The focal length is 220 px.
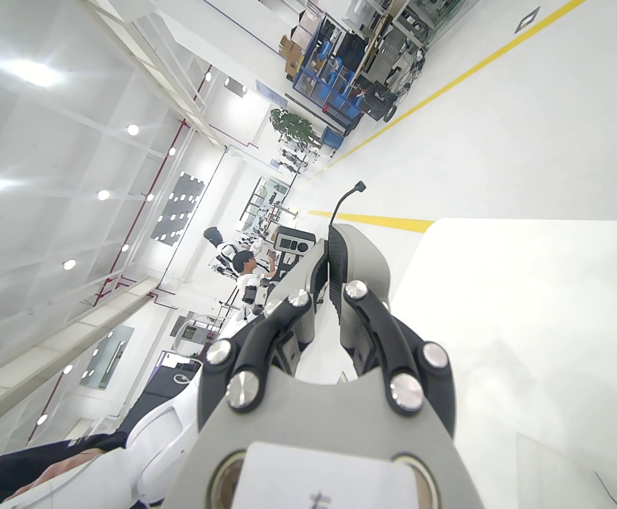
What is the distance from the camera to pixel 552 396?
24.4 cm

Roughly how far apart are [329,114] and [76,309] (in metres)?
8.166

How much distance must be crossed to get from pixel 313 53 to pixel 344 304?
5425mm

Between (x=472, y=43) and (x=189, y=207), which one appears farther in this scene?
(x=189, y=207)

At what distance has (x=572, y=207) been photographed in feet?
2.888

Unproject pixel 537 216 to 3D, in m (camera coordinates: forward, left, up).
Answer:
(0.976, -0.958, 0.099)

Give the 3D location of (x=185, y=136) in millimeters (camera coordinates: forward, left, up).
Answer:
(6859, 4545, 3274)

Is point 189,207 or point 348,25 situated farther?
point 189,207

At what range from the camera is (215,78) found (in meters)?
6.270

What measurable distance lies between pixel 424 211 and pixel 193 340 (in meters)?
7.090

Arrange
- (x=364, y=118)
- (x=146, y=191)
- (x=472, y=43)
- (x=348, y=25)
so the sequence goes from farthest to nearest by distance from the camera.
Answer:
(x=146, y=191) > (x=364, y=118) > (x=348, y=25) > (x=472, y=43)

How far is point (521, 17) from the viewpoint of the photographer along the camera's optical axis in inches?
64.95

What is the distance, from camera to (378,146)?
3.172 m

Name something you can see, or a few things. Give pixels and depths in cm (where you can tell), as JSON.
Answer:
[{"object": "thin black plastic zip tie", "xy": [344, 195]}, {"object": "white rounded-corner table", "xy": [506, 289], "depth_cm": 33.6}]

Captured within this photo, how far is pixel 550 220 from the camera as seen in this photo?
1.090ft

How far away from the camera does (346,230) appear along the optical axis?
0.373 feet

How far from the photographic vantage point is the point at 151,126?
5.807 m

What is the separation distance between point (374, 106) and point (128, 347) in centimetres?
898.8
